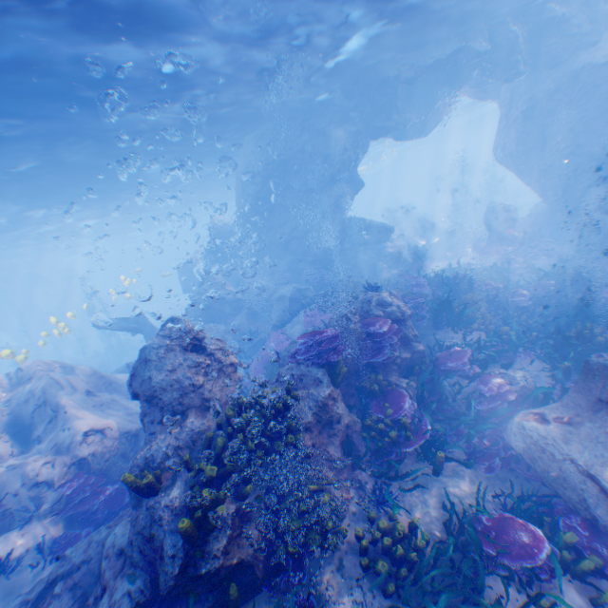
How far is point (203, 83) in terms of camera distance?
41.9 feet

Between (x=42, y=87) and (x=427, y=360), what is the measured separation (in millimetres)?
15312

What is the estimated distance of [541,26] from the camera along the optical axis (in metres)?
15.5

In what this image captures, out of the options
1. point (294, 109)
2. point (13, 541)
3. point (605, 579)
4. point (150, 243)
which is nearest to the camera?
point (605, 579)

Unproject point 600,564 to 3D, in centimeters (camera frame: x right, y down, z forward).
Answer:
(441, 388, 452)

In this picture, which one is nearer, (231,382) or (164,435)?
(164,435)

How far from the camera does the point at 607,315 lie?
9.91 meters

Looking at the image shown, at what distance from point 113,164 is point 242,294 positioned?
10995 millimetres

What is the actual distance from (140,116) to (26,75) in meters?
4.82

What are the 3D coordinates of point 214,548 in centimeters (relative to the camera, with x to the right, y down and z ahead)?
(-128, 349, 434)

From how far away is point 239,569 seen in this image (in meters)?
4.75

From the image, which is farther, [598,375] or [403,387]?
[403,387]

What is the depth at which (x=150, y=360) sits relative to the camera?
6398 mm

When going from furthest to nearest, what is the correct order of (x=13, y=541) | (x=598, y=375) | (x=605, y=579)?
(x=13, y=541) > (x=598, y=375) > (x=605, y=579)

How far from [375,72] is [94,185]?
63.2 feet

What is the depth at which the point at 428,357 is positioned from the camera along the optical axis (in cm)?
984

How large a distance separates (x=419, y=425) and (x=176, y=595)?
5626 millimetres

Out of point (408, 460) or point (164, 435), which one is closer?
point (164, 435)

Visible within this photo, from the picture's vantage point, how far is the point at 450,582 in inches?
190

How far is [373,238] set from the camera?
22.0 m

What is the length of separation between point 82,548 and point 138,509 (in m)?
1.87

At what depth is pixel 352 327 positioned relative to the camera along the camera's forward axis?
7.82m

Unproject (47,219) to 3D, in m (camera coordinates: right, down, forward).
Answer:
(-21.54, -7.05, 25.48)
